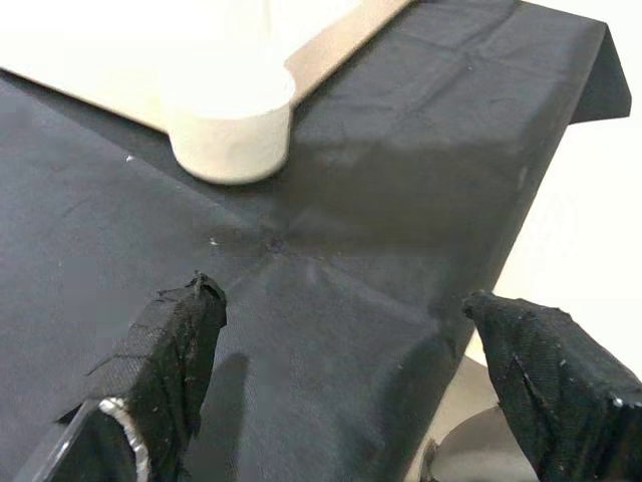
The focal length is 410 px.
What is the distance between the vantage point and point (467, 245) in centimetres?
19.7

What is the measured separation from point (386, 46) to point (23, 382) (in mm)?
324

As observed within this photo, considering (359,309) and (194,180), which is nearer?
(359,309)

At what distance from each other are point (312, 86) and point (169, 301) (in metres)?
0.220

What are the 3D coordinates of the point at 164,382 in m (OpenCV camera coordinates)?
(-0.027, 0.024, 0.068)

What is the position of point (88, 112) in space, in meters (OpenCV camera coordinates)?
(-0.136, -0.074, 0.231)

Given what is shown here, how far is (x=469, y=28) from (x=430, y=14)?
0.040 metres

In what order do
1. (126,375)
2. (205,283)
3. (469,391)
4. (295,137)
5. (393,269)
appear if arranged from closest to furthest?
1. (126,375)
2. (205,283)
3. (469,391)
4. (393,269)
5. (295,137)

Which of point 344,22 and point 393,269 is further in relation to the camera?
point 344,22

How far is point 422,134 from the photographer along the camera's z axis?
25.5 centimetres

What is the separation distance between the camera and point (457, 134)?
0.259m

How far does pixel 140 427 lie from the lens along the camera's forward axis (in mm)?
62

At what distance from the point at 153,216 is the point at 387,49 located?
241mm

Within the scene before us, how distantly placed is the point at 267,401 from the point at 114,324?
0.210 feet

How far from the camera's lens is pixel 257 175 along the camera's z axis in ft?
0.671

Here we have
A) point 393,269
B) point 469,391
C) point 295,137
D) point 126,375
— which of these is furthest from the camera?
point 295,137

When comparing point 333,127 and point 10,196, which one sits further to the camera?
point 333,127

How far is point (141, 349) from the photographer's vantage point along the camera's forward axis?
67 mm

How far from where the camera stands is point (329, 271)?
0.175 m

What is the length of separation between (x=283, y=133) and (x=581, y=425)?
0.562 feet

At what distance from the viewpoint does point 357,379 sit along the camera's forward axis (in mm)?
142

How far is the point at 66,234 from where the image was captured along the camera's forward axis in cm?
17.4

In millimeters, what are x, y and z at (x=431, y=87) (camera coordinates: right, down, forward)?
(78, -112, 294)
